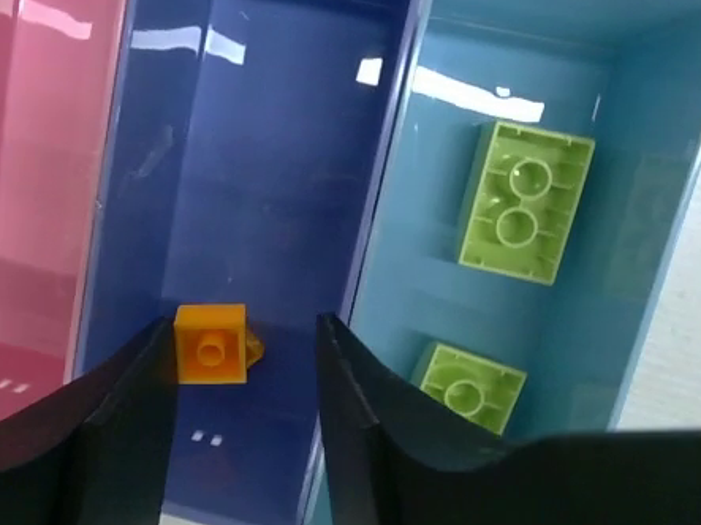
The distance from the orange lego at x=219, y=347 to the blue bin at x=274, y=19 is 13.4 centimetres.
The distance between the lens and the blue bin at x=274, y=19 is 22.4 centimetres.
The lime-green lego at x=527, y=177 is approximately 3.5 centimetres in width.
